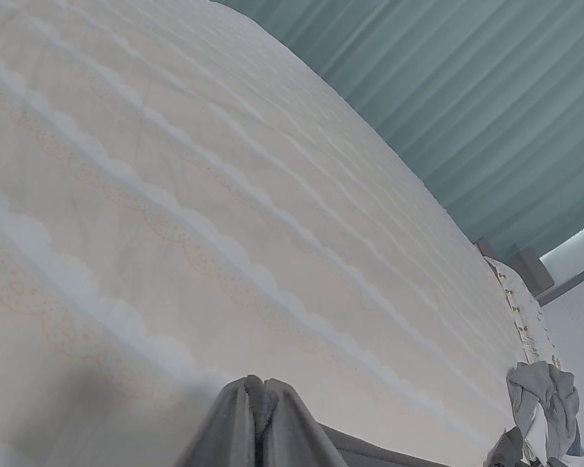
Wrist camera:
Distance to the spot at pixel [353, 306] exceeds distance to the spot at pixel [63, 275] by how much? A rough figure will do. Reply in plain English. My estimate is 15 centimeters.
Camera distance of the spot at pixel [135, 34]? A rough figure will do. Reply in plain English. It's roughly 27 centimeters from the lens.
I'd like the distance from the camera to the spot at pixel [264, 363]. A rough figure will do. Reply in plain English. It's about 15 centimeters away.
Depth estimate for the spot at pixel [500, 266], please. A rough figure will do. Reply in plain English. About 127 centimeters from the camera.
Tell me the distance from the camera to the spot at pixel [310, 18]. A rough figure will do. Reply in plain English. It's roughly 117 centimeters from the lens.
Estimate the camera's range to the spot at pixel [116, 175]. A rough figure will do. Reply in plain English. It's 15 centimeters away.
